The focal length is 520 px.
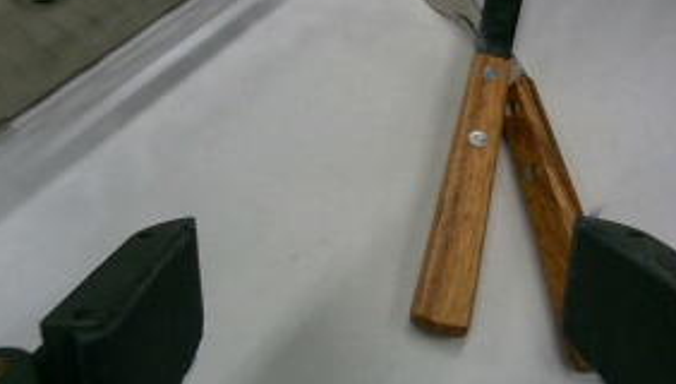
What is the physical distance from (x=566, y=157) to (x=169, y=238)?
0.15m

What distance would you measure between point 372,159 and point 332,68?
1.63 inches

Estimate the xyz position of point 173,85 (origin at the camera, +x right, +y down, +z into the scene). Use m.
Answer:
(-0.056, -0.036, 0.180)

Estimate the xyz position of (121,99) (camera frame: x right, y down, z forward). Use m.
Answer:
(-0.072, -0.031, 0.175)

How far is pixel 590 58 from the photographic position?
0.21 meters

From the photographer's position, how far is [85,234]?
0.491 ft

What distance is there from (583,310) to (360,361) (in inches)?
2.66

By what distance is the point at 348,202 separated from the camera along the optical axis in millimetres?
164

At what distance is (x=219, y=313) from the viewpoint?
14.2 cm

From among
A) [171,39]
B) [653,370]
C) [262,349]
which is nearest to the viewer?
[653,370]

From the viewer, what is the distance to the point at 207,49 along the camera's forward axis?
0.624 ft

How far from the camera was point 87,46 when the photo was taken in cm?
17.0

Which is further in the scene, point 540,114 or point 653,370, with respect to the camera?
point 540,114

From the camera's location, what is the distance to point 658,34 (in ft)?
0.73

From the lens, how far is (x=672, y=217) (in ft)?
0.57

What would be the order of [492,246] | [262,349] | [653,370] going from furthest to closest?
[492,246] > [262,349] > [653,370]

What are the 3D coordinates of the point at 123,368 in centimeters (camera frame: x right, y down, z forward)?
(-2.7, 2.2, 6.4)

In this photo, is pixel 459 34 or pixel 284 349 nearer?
pixel 284 349

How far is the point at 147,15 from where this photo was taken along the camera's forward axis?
0.604 ft

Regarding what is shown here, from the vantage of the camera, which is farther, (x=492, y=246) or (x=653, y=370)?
(x=492, y=246)

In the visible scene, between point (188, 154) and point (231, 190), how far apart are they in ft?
0.06

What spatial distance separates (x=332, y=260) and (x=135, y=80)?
93 millimetres
